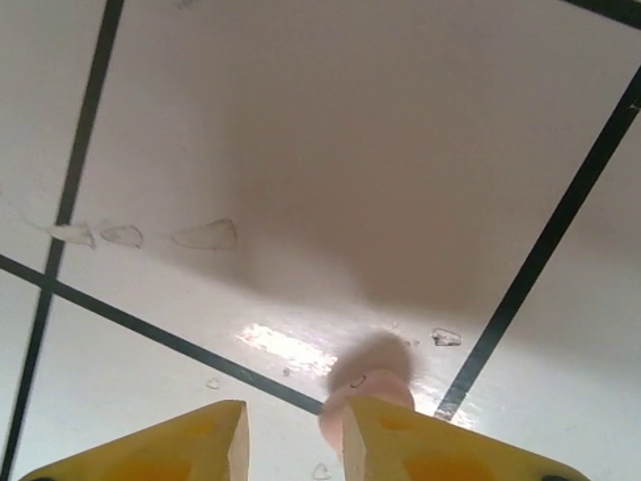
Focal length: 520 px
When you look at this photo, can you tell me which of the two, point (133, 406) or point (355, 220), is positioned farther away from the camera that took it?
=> point (133, 406)
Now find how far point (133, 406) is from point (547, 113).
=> roughly 11.8 centimetres
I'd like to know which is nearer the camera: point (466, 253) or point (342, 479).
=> point (466, 253)
